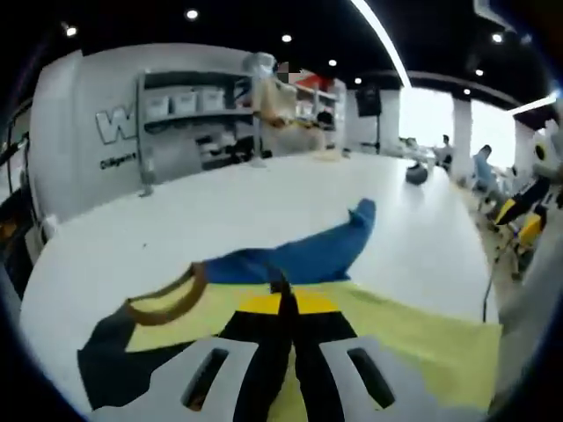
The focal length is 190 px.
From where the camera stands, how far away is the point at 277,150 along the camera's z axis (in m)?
1.484

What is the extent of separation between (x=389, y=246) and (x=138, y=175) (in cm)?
268.3

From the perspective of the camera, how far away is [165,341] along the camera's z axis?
0.434 ft

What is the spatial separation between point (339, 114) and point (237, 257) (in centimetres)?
487.4

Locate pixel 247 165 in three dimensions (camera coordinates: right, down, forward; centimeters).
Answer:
(-22.2, -26.8, 106.5)

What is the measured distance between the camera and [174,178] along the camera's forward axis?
1504 millimetres

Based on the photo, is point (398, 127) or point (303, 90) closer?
point (303, 90)

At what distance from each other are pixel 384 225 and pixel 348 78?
5.493 metres

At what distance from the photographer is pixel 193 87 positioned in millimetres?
2036

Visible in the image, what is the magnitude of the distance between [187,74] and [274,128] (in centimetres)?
139.9

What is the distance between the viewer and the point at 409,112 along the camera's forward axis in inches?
139.49

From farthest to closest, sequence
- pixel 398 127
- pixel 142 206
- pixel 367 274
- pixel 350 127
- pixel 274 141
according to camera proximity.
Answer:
pixel 350 127
pixel 398 127
pixel 274 141
pixel 142 206
pixel 367 274

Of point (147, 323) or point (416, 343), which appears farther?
point (147, 323)

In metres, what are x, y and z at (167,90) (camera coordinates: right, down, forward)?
(-1.597, -1.642, 1.761)

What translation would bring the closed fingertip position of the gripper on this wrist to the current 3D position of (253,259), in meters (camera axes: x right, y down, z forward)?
(-0.045, 0.023, 0.149)

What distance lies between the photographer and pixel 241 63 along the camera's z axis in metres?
2.453

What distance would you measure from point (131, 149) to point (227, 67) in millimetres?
1980

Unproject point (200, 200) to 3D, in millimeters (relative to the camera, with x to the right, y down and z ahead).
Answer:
(-269, -36, 549)

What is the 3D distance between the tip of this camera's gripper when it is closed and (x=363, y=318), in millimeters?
124

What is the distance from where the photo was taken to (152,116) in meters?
1.409

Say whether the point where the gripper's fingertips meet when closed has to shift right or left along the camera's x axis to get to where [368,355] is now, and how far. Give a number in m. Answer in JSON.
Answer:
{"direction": "right", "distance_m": 0.032}

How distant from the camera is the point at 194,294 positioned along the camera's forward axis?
203mm

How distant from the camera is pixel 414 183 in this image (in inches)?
26.82

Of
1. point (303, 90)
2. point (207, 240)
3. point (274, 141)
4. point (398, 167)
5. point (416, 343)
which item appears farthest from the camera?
point (303, 90)

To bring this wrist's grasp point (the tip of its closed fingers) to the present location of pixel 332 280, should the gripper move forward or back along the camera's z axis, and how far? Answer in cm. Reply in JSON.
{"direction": "forward", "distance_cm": 10.7}

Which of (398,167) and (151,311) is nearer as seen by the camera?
(151,311)

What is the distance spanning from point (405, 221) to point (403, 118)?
499.2cm
